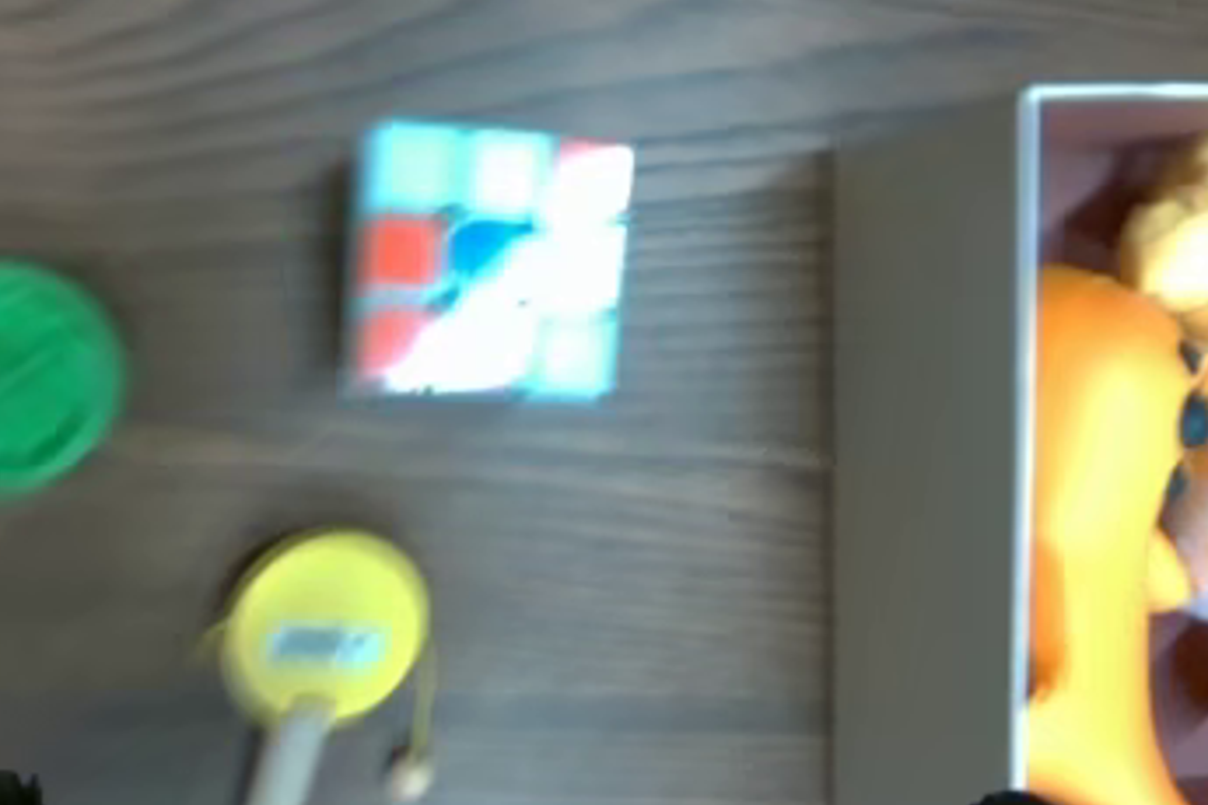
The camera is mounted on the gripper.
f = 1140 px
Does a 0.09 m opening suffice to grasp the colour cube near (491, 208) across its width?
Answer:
Yes.
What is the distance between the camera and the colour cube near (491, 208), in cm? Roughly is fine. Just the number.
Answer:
24
